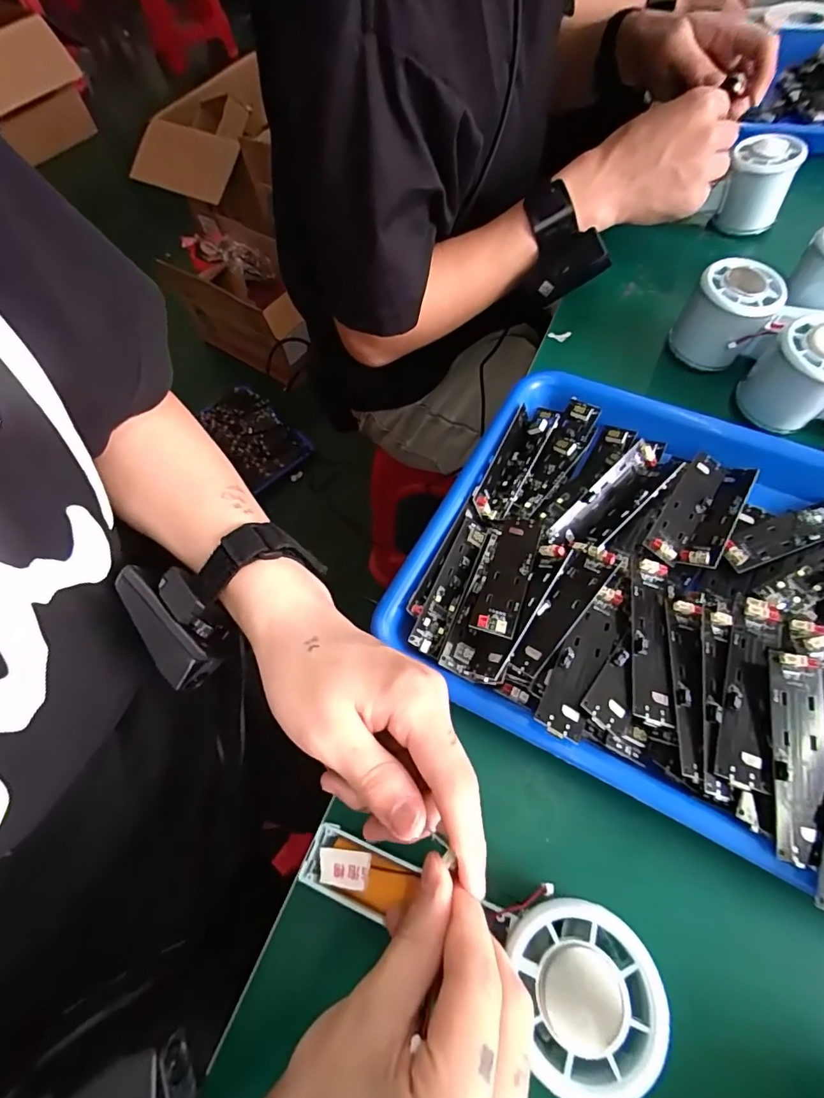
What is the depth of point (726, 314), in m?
0.350
